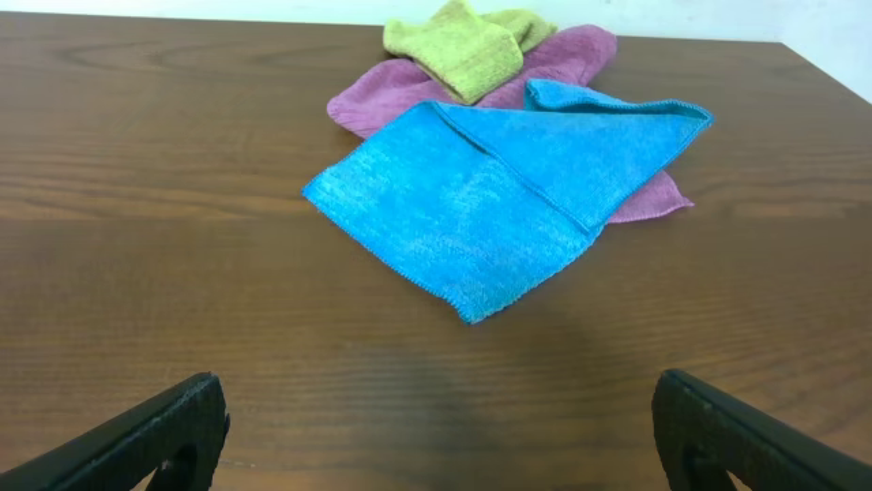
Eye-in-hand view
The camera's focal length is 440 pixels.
Lining up the fingers on the green cloth @ (468, 47) means moving them 3.1 centimetres to the right and 6.7 centimetres up.
In the photo, the blue cloth @ (477, 192) is found to the right of the gripper.
The move that takes the tool tip to the purple cloth @ (570, 56), in its own frame, is 13.7 centimetres to the right, 5.8 centimetres up and 41.2 centimetres forward.
The axial distance from the jaws to the blue cloth @ (477, 192) is 23.1 centimetres.
In the gripper's forward direction, the gap from the tips to the green cloth @ (468, 47) measures 37.9 centimetres.
